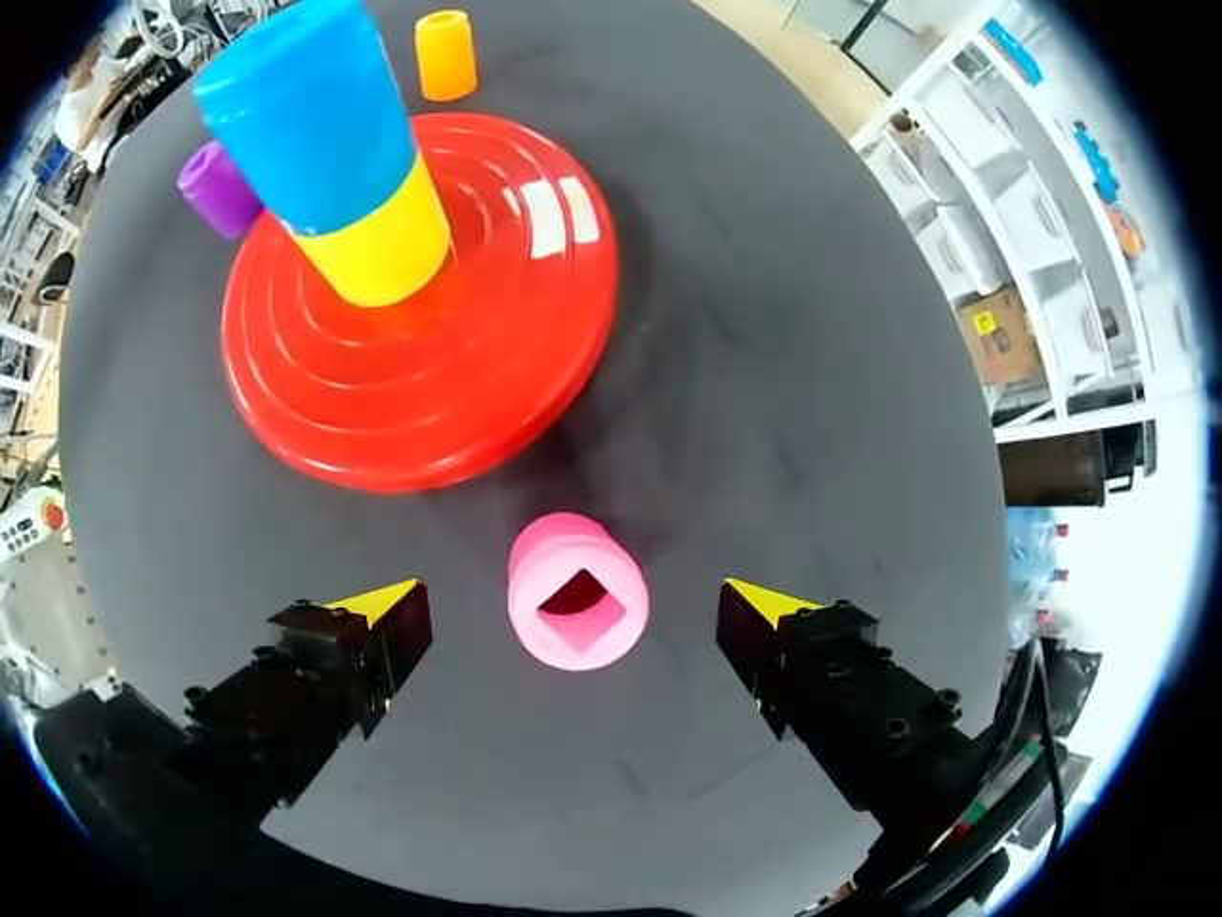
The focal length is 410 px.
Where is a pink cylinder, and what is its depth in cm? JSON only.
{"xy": [558, 554], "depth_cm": 8.9}
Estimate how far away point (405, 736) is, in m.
0.128
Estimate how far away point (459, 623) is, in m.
0.136
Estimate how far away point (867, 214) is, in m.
0.178
